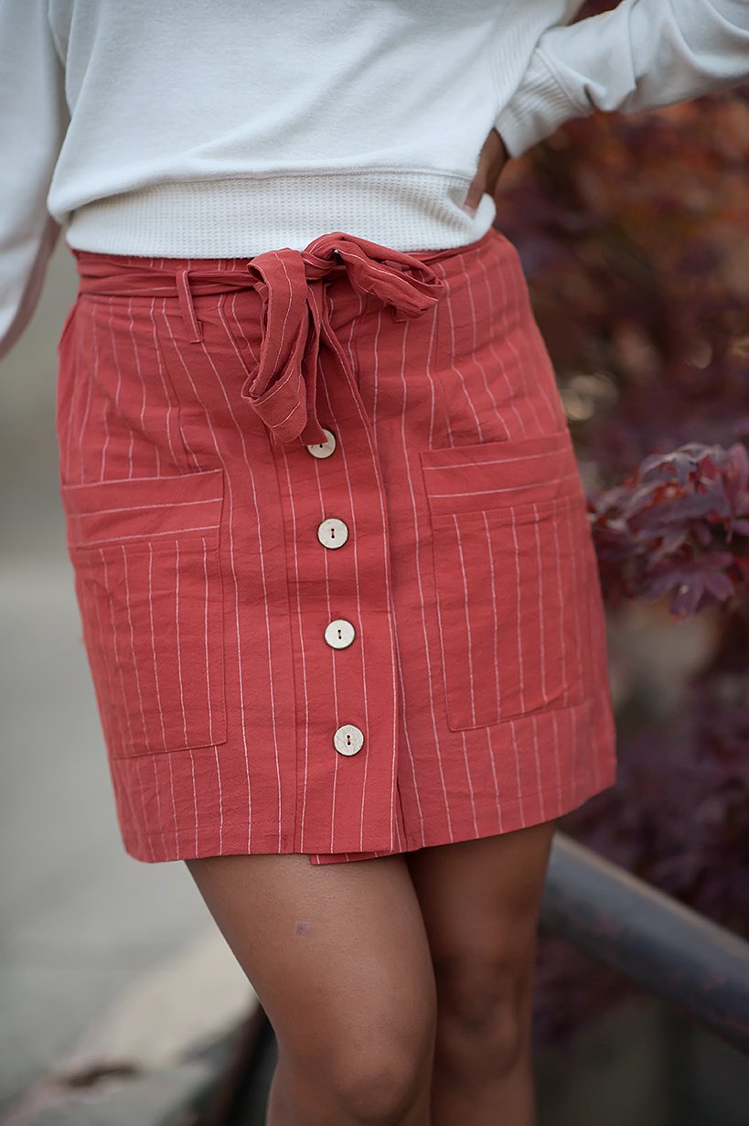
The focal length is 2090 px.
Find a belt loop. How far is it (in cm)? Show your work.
Pixel: (188, 305)
Edges: (180, 267), (196, 342)
Apparent span = √((196 − 180)² + (342 − 267)²) = 77 px
Real span ≈ 5.4 cm
Depth = focal length × real span ÷ apparent span = 2090 × 5.4 ÷ 77 = 146.6 cm
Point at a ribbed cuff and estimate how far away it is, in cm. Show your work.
Pixel: (535, 108)
Edges: (508, 152), (555, 77)
Apparent span = √((555 − 508)² + (152 − 77)²) = 89 px
Real span ≈ 6.9 cm
Depth = focal length × real span ÷ apparent span = 2090 × 6.9 ÷ 89 = 162.0 cm
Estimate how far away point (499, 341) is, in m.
1.57
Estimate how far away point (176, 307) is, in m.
1.48
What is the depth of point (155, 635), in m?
1.49
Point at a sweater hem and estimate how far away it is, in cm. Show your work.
Pixel: (282, 213)
Edges: (69, 227), (491, 203)
Apparent span = √((491 − 69)² + (227 − 203)²) = 423 px
Real span ≈ 30.3 cm
Depth = focal length × real span ÷ apparent span = 2090 × 30.3 ÷ 423 = 149.7 cm
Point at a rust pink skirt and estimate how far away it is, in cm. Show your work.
Pixel: (326, 549)
Edges: (241, 260), (417, 846)
Apparent span = √((417 − 241)² + (846 − 260)²) = 612 px
Real span ≈ 43.8 cm
Depth = focal length × real span ÷ apparent span = 2090 × 43.8 ÷ 612 = 149.6 cm
